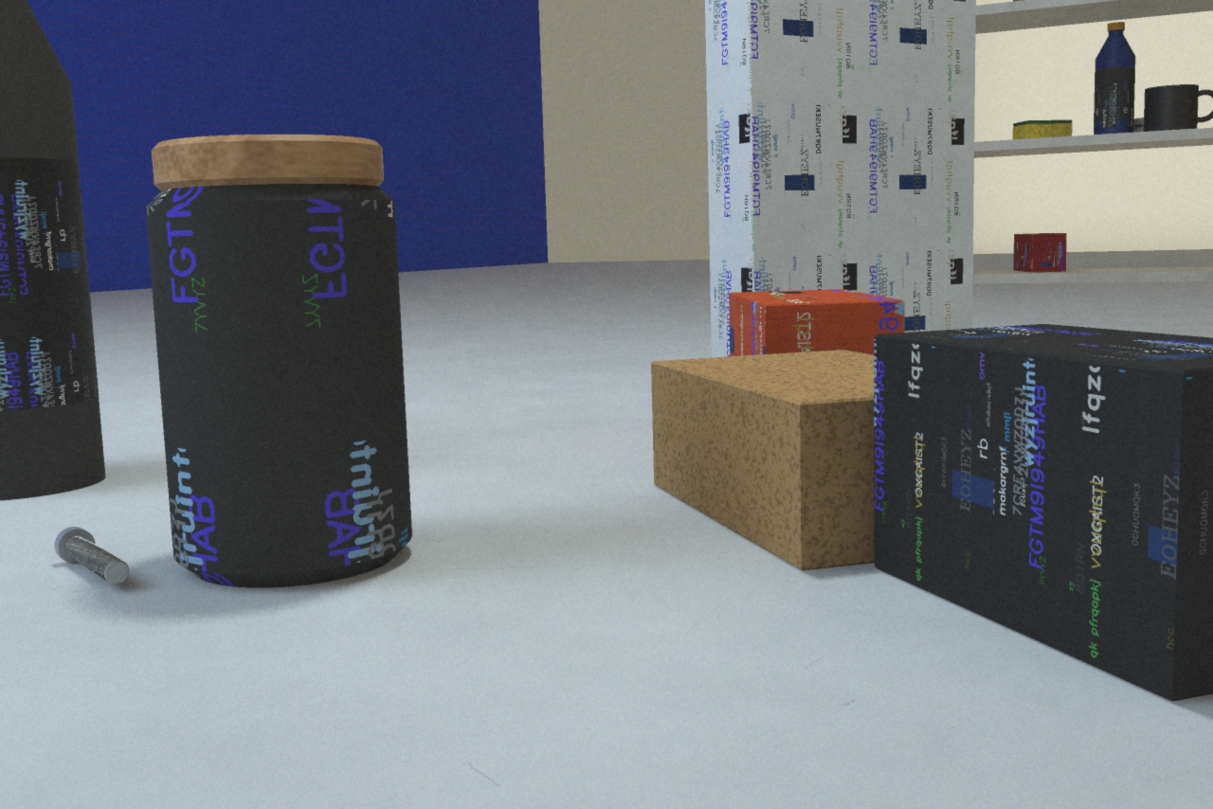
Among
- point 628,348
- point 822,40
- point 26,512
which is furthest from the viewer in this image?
point 628,348

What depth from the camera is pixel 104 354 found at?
1.305 m

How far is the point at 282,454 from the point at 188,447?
0.032 m

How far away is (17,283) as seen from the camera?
1.758ft

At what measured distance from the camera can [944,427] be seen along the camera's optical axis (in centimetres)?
35.0

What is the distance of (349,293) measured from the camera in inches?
15.15

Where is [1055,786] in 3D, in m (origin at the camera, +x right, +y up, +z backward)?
(0.087, -0.074, -0.236)

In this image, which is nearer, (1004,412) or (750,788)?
(750,788)

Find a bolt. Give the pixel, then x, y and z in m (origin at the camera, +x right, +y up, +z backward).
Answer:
(90, 554), at (-0.171, -0.050, -0.405)

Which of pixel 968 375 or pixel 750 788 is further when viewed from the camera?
pixel 968 375

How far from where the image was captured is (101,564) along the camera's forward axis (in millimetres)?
394

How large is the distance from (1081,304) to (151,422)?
127.4 cm

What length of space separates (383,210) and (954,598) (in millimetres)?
215

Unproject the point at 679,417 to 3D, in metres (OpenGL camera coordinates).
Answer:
(0.030, -0.005, -0.494)

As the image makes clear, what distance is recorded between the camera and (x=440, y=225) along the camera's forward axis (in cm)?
493.1

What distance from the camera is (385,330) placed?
0.400 m

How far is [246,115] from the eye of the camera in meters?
3.937

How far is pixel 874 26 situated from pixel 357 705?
68.4cm
